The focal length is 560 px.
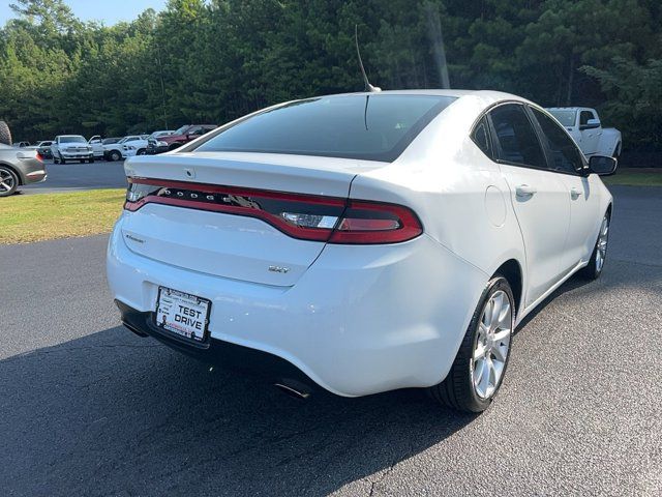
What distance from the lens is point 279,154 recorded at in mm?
2707

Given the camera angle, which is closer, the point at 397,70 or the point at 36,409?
the point at 36,409

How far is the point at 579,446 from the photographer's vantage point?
2531 mm

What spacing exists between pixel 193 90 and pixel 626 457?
4512 centimetres

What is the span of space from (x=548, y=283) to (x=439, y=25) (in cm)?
1962

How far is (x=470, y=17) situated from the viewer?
71.9 feet

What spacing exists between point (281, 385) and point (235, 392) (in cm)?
86

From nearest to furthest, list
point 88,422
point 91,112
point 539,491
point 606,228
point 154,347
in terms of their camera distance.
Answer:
point 539,491, point 88,422, point 154,347, point 606,228, point 91,112

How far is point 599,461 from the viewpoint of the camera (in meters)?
2.42

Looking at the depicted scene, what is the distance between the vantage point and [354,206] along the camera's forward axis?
87.0 inches

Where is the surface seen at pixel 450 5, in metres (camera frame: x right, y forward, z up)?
(4.69, 21.91, 9.52)

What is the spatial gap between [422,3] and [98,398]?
21969 millimetres

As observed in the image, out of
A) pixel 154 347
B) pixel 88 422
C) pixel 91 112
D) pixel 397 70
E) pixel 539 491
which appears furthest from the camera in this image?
pixel 91 112

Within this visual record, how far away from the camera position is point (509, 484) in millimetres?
2295

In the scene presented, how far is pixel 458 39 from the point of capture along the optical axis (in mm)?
20578

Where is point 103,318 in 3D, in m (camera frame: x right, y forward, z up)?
(-1.76, 4.33, -0.54)

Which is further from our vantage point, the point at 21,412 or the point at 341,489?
the point at 21,412

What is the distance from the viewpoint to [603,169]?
429cm

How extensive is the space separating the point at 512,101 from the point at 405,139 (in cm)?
126

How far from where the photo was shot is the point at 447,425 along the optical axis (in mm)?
2748

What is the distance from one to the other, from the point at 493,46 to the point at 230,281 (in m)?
20.2

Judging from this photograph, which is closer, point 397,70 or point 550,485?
point 550,485

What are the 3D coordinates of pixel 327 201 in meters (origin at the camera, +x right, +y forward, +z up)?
(-0.01, 2.23, 0.19)
